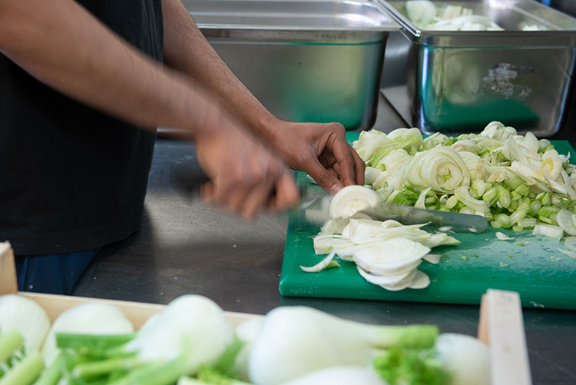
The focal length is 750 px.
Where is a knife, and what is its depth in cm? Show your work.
Pixel: (388, 211)
Opposite edges: (301, 204), (487, 225)
Span in the image = √((487 - 301)² + (225 - 204)²) = 187 px
Physical span ≈ 21.0 cm
Depth = focal length × physical span / span in the image = 750 × 21.0 / 187 = 84.2 cm
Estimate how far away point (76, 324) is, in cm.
55.0
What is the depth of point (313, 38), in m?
1.084
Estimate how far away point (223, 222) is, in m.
0.891
